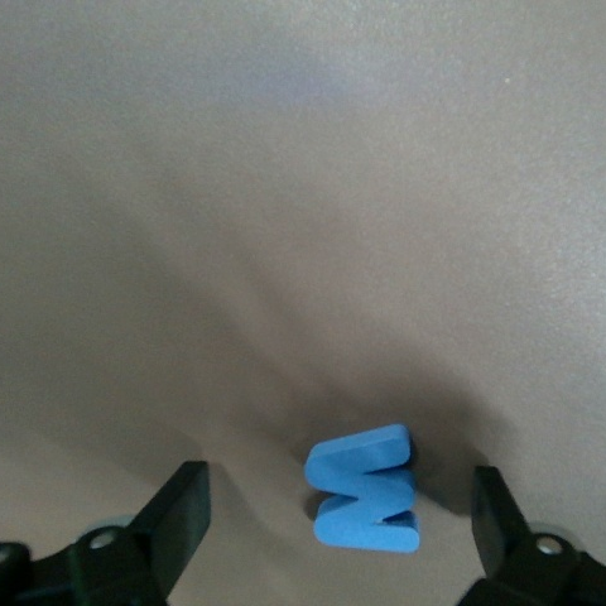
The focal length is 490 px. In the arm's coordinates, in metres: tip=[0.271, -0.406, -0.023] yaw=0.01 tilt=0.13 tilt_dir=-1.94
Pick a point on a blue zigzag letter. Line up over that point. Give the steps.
Blue zigzag letter: at (366, 516)
Spot straight below the gripper: (341, 493)
Offset right in the image: about 0.009 m
Offset up in the image: about 0.005 m (measured parallel to the ground, though from here the point appears below the landing spot)
Image right, in the arm's axes = (cos(yaw), sin(yaw)) = (cos(0.01), sin(0.01)) = (1.000, 0.010)
Image up, in the arm's axes = (-sin(yaw), cos(yaw)) = (-0.010, 1.000)
Move = offset right * image right + offset up * image up = 0.009 * (1.000, 0.010) + 0.005 * (-0.010, 1.000) = (0.009, 0.005) m
Goal = tip + move = (0.271, -0.406) + (0.009, 0.005) = (0.280, -0.401) m
Length of the move = sqrt(0.009^2 + 0.005^2) = 0.010 m
Already lined up (within 0.02 m)? 0.010 < 0.02, so yes
